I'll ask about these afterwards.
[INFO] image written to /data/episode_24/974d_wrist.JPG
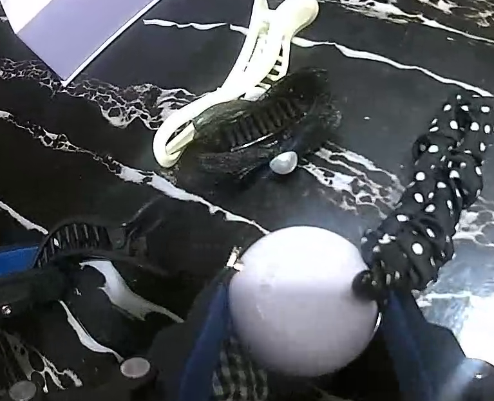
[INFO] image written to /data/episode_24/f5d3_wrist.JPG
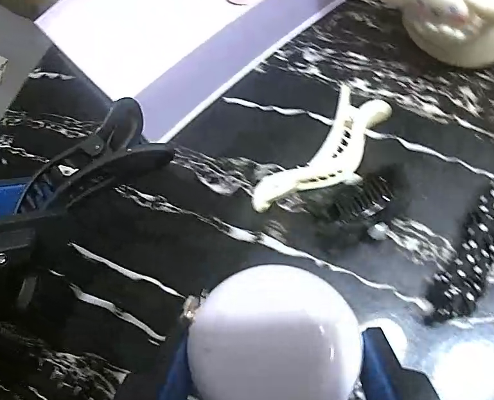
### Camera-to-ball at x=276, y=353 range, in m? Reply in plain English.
0.094 m, roughly.

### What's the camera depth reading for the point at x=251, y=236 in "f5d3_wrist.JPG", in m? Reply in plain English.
I'd say 0.256 m.

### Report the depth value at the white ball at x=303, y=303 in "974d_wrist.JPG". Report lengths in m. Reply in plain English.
Close to 0.107 m.

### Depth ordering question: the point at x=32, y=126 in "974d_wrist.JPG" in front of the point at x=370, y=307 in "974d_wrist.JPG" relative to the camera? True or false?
false

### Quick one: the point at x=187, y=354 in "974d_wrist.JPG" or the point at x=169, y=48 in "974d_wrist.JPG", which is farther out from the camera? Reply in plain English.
The point at x=169, y=48 in "974d_wrist.JPG", by depth.

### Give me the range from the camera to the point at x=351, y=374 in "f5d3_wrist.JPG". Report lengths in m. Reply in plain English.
About 0.092 m from the camera.

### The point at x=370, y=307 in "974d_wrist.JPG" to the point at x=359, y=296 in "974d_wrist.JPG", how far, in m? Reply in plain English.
About 0.005 m.

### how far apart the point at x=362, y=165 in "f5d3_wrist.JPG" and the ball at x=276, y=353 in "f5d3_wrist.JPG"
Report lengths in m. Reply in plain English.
About 0.190 m.

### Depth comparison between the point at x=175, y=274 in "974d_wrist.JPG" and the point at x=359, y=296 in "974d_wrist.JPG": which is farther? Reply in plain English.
The point at x=175, y=274 in "974d_wrist.JPG", it's more distant.

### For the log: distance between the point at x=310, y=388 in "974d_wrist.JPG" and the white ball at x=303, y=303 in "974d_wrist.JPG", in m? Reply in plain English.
Close to 0.059 m.

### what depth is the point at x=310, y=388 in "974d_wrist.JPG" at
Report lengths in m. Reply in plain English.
Roughly 0.143 m.

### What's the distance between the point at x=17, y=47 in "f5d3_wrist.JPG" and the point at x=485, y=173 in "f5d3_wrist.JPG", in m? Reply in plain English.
1.066 m

